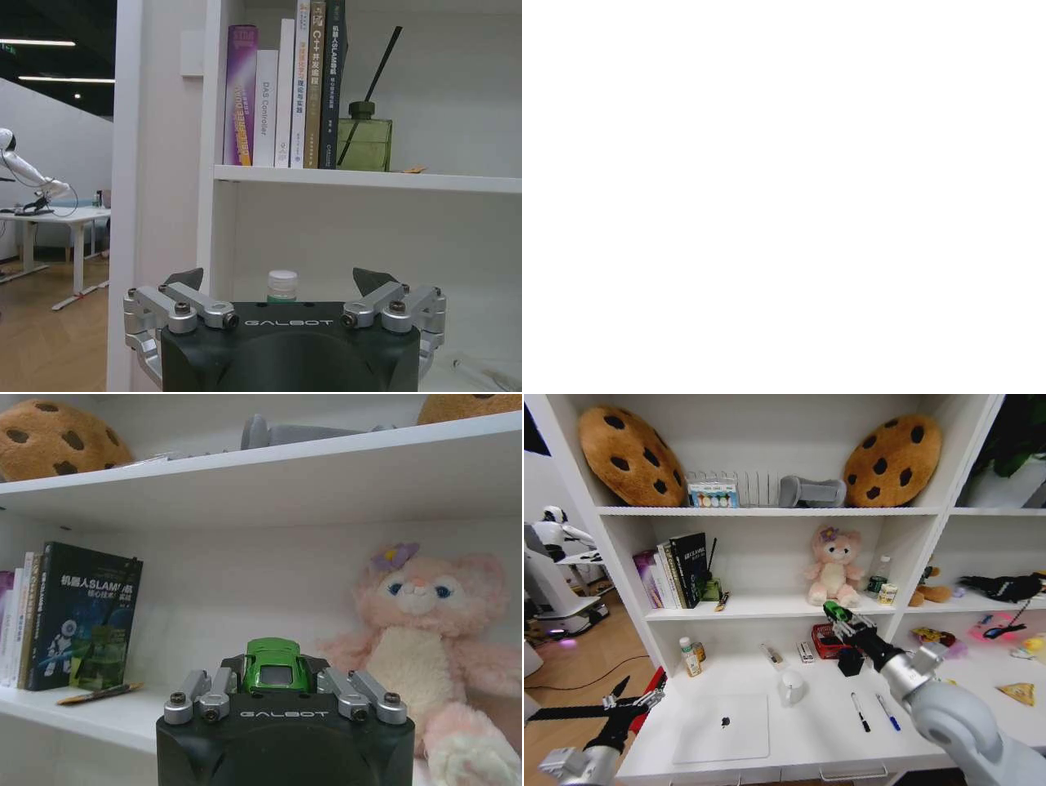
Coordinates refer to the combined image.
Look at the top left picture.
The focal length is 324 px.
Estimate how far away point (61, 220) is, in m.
2.524
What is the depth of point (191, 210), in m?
0.657
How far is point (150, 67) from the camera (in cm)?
64.7
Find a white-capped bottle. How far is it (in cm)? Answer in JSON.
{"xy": [281, 286], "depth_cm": 42.5}
